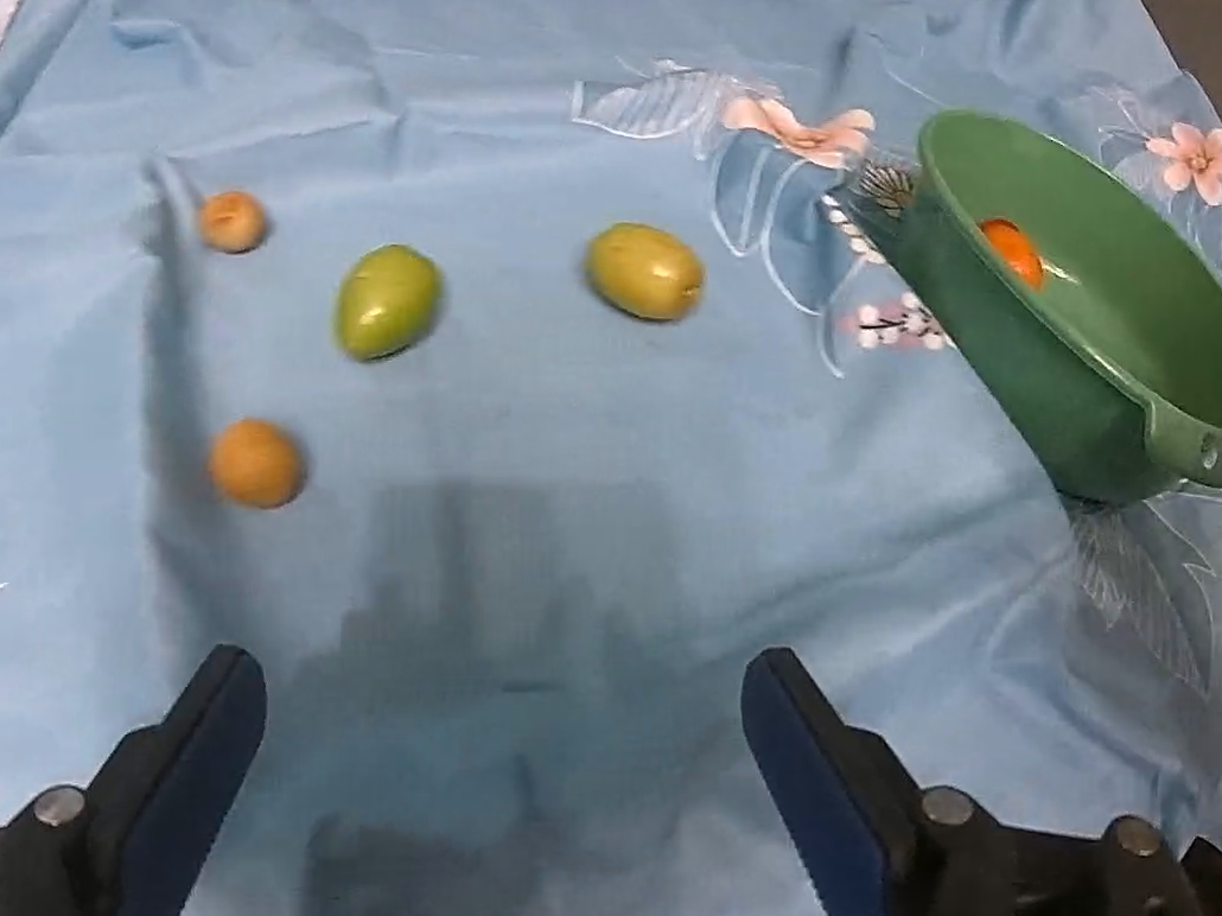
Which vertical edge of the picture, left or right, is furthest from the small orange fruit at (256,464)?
right

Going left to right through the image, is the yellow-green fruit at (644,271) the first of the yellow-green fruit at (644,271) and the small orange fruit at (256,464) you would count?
no

